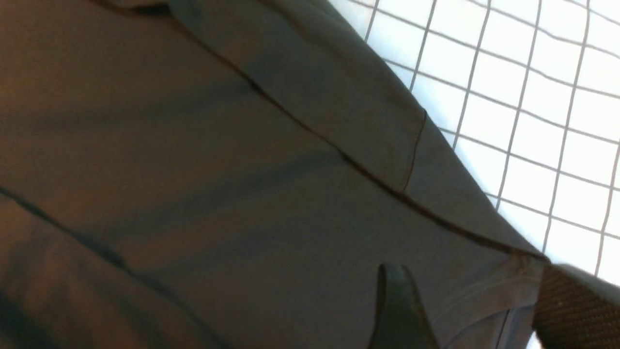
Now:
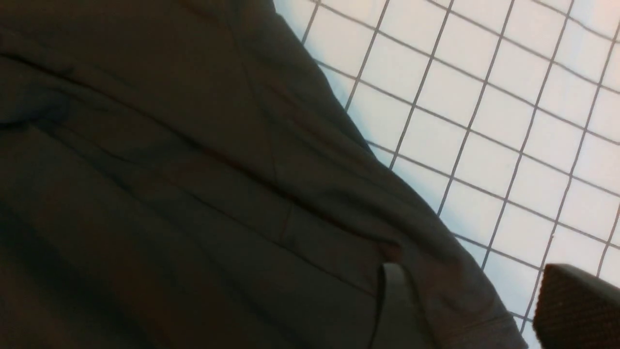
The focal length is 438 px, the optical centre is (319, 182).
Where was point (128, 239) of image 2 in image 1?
[121, 313]
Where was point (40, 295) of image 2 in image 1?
out of view
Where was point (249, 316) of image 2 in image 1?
out of view
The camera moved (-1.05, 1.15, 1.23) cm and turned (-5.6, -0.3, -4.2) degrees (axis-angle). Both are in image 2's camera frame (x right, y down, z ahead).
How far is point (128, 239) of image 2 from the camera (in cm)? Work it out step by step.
Match in image 1: (121, 313)
Lens distortion: small
With the camera's turn undone = (121, 313) rotated by (5.6, 0.3, 4.2) degrees = (121, 253)
Parallax in y = 253 - 239 = 14 px
Pixels from centre = 253 - 182 = 71 px
Depth = (focal length * move down - pixels from centre * move ahead) / parallax = (438 * 1.15 - 71 * 1.23) / 14 = (503.7 - 87.33) / 14 = 416.37 / 14 = 29.7 cm
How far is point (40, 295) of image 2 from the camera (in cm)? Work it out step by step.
Match in image 1: out of view, so can't triangulate
Depth ~ 27.9 cm
